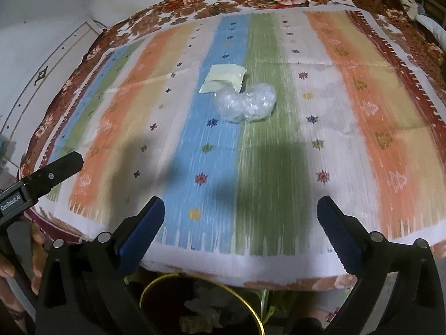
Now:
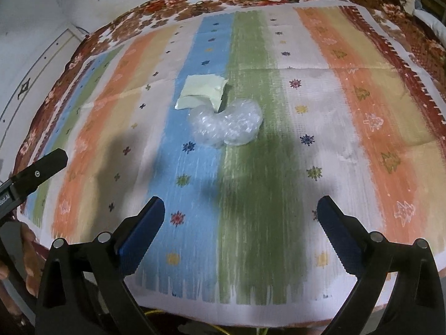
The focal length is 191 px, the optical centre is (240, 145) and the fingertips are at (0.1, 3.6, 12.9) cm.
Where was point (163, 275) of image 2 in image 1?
[184, 229]
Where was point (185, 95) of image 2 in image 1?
[210, 80]
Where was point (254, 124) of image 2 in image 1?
[270, 101]
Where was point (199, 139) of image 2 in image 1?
[224, 113]
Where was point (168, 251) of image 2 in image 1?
[191, 207]
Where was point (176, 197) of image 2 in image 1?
[200, 161]
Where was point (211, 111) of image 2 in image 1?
[234, 92]
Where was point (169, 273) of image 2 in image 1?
[190, 227]
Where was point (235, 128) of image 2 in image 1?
[255, 103]
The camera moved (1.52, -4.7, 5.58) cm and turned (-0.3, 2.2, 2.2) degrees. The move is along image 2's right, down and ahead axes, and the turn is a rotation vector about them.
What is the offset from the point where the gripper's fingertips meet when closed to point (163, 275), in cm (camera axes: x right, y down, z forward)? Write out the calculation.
In image 1: (184, 229)
Lens distortion: too large to triangulate
Depth by eye ≈ 19.8 cm
Right of the camera ≈ -10.4 cm
Down from the camera ≈ 17.5 cm
Offset = (right, down, depth) − fingertips = (-10.4, 17.5, 19.8) − (0.1, 3.6, 12.9) = (-10.5, 13.9, 6.9) cm
Between the fingers? no
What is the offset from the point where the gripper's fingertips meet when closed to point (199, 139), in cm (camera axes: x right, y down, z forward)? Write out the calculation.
In image 1: (224, 113)
Lens distortion: small
Corrected for the turn = (224, 113) rotated by (0.3, -2.2, -2.2) degrees = (215, 113)
Shift in y = 113 − 139 = -26 px
Pixels from centre = 113 − 145 = -32 px
Depth = (focal length × move down − pixels from centre × move ahead) ÷ shift = (191 × (-4.7) − (-32) × 5.58) ÷ (-26) = (-897.7 − (-178.56)) ÷ (-26) = -719.14 ÷ (-26) = 27.7 cm
Right of the camera = (x − centre x) × depth ÷ focal length = (199 − 240) × 27.7 ÷ 191 = -5.9 cm
Down from the camera = (y − centre y) × depth ÷ focal length = (139 − 145) × 27.7 ÷ 191 = -0.9 cm
Offset = (right, down, depth) − fingertips = (-5.9, -0.9, 27.7) − (0.1, 3.6, 12.9) = (-6.0, -4.5, 14.8) cm
Between the fingers? no
